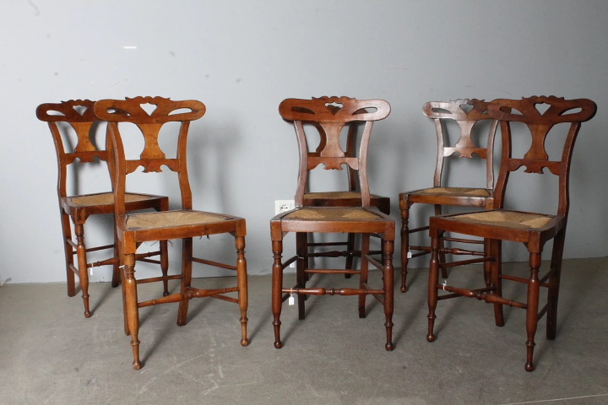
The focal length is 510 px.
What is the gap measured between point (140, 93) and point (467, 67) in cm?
191

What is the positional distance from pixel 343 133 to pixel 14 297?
1.97m

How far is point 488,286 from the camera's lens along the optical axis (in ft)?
7.20

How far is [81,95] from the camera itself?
9.13 ft

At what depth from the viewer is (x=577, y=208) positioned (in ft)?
10.8

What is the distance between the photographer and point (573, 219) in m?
3.28

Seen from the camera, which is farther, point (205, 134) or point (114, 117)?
point (205, 134)

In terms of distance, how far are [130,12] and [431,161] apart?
6.28 feet

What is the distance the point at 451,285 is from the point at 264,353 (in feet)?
4.27

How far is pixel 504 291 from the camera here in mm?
2686

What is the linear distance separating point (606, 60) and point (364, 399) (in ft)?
9.12

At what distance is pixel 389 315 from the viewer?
1964 millimetres

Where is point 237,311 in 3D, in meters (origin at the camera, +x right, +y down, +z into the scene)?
(-0.31, 0.51, 2.41)

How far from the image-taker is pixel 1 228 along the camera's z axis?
9.37 feet

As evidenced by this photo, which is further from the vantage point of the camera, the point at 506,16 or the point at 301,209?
the point at 506,16

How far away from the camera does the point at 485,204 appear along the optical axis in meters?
2.53

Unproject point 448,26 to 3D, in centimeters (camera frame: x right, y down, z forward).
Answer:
(86, -104, 303)

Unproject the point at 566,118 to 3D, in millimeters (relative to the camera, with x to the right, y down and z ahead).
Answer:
(1035, -331, 2020)

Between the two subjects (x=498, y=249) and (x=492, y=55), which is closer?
(x=498, y=249)

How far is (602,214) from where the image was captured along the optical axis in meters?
3.30

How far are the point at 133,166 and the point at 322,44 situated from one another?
1.38 meters
